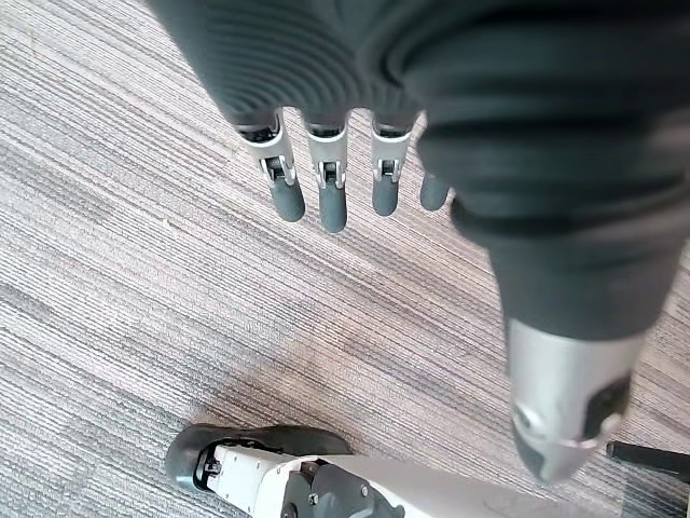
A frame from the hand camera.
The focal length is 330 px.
Input: Which is farther from the spot the photo was taken from, the spot at pixel (259, 110) or the spot at pixel (145, 21)?
Output: spot at pixel (145, 21)
Input: The spot at pixel (359, 137) or the spot at pixel (192, 168): which one is farther away from the camera?
Output: spot at pixel (359, 137)
Input: The spot at pixel (381, 319) is how far from the camera? Measure in m. Digits only.
Output: 0.412
Input: Is the spot at pixel (613, 282) at less than 0.07 m from the camera?
Output: Yes.
